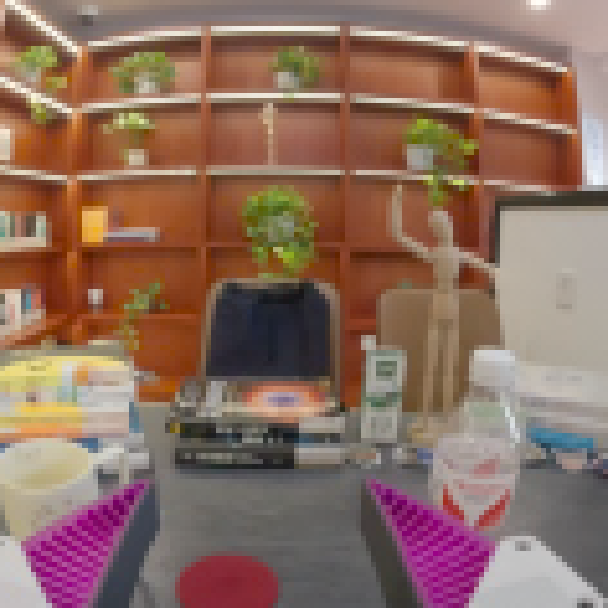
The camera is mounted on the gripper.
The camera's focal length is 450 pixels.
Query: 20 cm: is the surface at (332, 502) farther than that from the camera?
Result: Yes.
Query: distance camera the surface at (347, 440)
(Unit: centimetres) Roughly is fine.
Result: Around 63 cm.
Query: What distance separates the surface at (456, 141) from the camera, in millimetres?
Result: Around 2273 mm.
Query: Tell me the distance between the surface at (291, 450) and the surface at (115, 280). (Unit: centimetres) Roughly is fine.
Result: Around 239 cm.
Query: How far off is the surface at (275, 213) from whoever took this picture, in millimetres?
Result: Around 2324 mm.
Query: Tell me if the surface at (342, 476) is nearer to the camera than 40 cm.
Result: No.
